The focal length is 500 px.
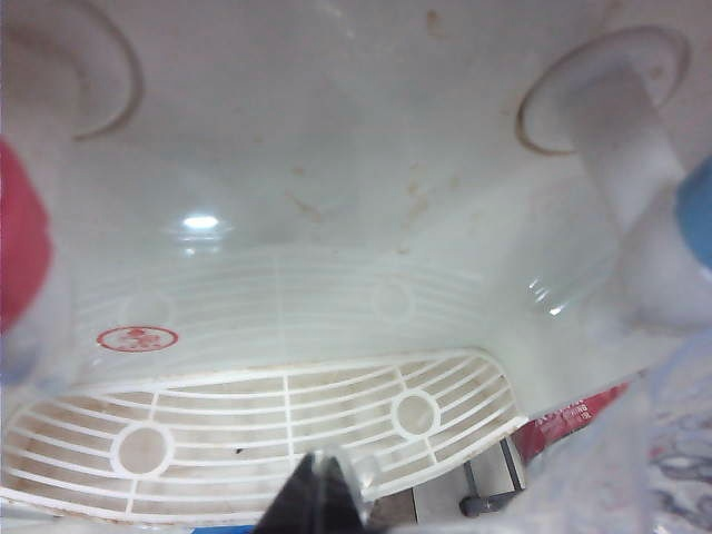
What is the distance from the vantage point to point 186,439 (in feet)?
0.724

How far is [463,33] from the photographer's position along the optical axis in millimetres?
85

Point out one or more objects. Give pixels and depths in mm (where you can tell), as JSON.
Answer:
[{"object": "drip grid", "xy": [223, 433], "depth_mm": 225}, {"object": "blue-collared outlet", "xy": [694, 218], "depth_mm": 72}, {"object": "red-collared tap", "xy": [17, 249]}]

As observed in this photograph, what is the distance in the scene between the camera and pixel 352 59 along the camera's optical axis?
0.087 m

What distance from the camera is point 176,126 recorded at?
94 millimetres

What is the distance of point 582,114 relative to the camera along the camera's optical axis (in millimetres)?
101

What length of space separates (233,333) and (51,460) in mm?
94

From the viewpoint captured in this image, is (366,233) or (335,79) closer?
(335,79)

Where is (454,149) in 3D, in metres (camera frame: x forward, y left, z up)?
(0.112, -0.020, 0.026)

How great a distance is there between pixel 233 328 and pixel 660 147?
15.0cm

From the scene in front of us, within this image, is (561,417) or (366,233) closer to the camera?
(366,233)

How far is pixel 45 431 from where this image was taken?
211 mm

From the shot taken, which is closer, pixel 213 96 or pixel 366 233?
pixel 213 96

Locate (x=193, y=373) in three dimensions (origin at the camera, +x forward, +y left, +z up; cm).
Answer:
(22.9, 7.8, -4.8)

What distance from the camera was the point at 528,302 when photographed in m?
0.210

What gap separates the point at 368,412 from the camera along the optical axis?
244mm

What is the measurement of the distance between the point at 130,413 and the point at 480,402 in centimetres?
16.3

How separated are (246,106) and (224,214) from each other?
0.036 meters
